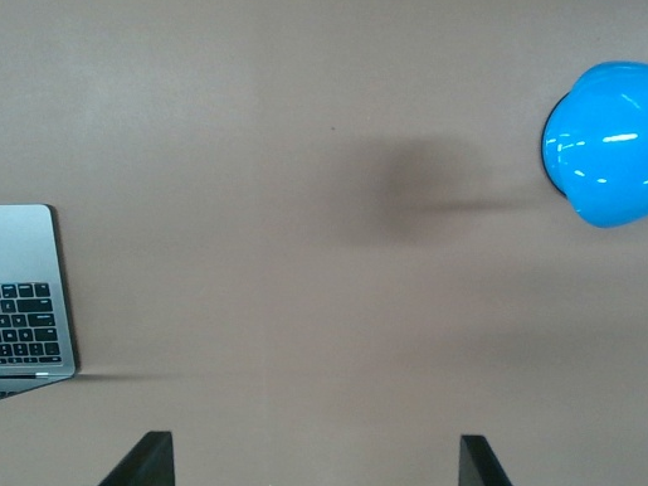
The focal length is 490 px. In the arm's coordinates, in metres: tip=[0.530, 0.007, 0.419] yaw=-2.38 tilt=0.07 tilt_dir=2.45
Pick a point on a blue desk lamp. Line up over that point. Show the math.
Blue desk lamp: at (632, 140)
Where the gripper would land: (337, 250)
Offset right in the picture ≈ 0.189 m
Offset up in the picture ≈ 0.108 m
Picture right, in the arm's axes = (cos(yaw), sin(yaw)) = (cos(-2.38), sin(-2.38)) = (-0.724, -0.690)
Picture up, in the arm's axes = (-sin(yaw), cos(yaw)) = (0.690, -0.724)
Move = offset right × picture right + offset up × picture up = 0.189 × (-0.724, -0.690) + 0.108 × (0.690, -0.724) = (-0.062, -0.209) m
Goal = tip + move = (0.530, 0.007) + (-0.062, -0.209) = (0.468, -0.202) m
Length of the move = √((-0.062)² + (-0.209)²) = 0.218 m
Lined up before moving (within 0.02 m)? 0.218 ≥ 0.02, so no
